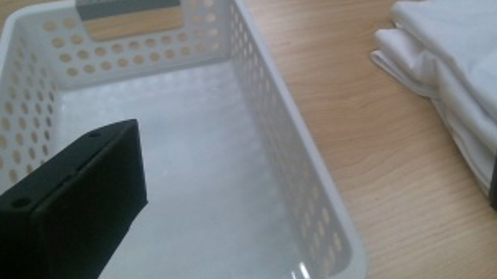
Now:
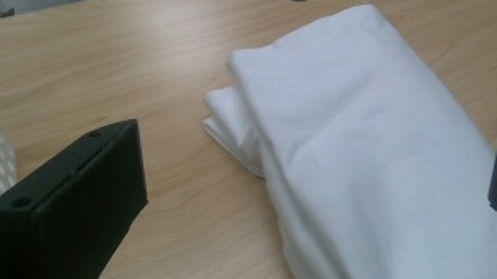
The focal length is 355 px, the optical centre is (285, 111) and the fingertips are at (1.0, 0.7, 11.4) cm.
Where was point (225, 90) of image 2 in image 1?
[391, 30]
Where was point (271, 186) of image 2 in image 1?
[449, 92]
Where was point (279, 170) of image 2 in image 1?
[459, 78]
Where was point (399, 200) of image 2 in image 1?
out of view
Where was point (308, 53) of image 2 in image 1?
[465, 6]
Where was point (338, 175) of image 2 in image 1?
out of view
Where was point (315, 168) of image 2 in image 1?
[489, 79]
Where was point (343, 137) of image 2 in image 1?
out of view
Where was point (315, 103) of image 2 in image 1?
[481, 38]
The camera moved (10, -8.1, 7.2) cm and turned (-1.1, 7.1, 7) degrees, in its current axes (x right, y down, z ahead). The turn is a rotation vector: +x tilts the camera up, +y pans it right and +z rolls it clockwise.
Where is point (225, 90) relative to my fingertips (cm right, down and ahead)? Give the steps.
In image 1: (391, 30)
Lens distortion: small
Without the rotation = (391, 30) rotated by (1.1, -7.1, -7) degrees = (334, 16)
Disparity in x = 334 - 225 = 109 px
Pixels from centre = 334 - 285 = 49 px
Depth = (focal length × move right - pixels from centre × move ahead) / disparity = (355 × 10 - 49 × 7.2) / 109 = (3550 - 352.8) / 109 = 3197.2 / 109 = 29.3 cm
Right of the camera = (x - centre x) × depth / focal length = (225 - 285) × 29.3 / 355 = -5.0 cm
Down from the camera = (y - centre y) × depth / focal length = (90 - 111) × 29.3 / 355 = -1.7 cm
Offset = (right, down, depth) - fingertips = (-5.0, -1.7, 29.3) - (1.0, 0.7, 11.4) = (-6.0, -2.4, 17.9) cm
Is that point where the fingertips would close? no
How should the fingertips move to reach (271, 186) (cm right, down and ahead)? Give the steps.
In image 1: (449, 92)
Lens distortion: small
Without the rotation = (449, 92) rotated by (1.1, -7.1, -7) degrees = (395, 70)
Disparity in x = 395 - 271 = 124 px
Pixels from centre = 395 - 285 = 110 px
Depth = (focal length × move right - pixels from centre × move ahead) / disparity = (355 × 10 - 110 × 7.2) / 124 = (3550 - 792) / 124 = 2758 / 124 = 22.2 cm
Right of the camera = (x - centre x) × depth / focal length = (271 - 285) × 22.2 / 355 = -0.9 cm
Down from the camera = (y - centre y) × depth / focal length = (186 - 111) × 22.2 / 355 = 4.7 cm
Offset = (right, down, depth) - fingertips = (-0.9, 4.7, 22.2) - (1.0, 0.7, 11.4) = (-1.9, 4.0, 10.8) cm
Is that point where the fingertips would close? no
